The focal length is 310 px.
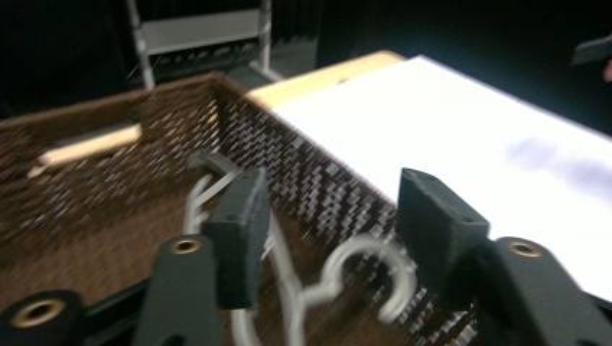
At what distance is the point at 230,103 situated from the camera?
0.35 metres

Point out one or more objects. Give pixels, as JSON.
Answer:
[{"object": "hanger hook", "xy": [361, 244]}]

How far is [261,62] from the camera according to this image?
2.13m

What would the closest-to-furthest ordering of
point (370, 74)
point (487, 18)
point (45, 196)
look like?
point (45, 196) → point (370, 74) → point (487, 18)

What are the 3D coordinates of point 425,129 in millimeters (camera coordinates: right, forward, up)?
(208, 547, 77)

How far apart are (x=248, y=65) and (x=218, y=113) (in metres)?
2.03

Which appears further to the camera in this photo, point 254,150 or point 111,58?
point 111,58

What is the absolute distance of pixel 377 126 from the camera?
0.53 metres

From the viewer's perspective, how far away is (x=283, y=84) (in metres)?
0.65

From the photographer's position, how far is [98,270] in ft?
0.96

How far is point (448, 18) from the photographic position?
1.18 metres

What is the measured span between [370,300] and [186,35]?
6.048 ft

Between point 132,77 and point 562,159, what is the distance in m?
2.12

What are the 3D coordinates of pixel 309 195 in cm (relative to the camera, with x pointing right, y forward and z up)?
(0.3, 31.3, -2.2)

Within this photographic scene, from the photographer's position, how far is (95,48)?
49.96 inches

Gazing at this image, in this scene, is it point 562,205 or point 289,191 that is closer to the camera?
point 289,191

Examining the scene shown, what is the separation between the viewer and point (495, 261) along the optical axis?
0.06 meters

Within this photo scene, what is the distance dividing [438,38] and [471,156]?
0.93 m
